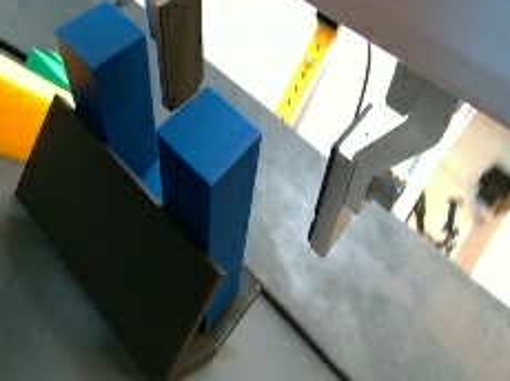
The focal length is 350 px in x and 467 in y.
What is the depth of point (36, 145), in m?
0.186
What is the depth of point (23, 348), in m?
0.120
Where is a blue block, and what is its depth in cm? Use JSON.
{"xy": [209, 151], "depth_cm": 13.0}
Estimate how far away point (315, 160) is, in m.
0.476
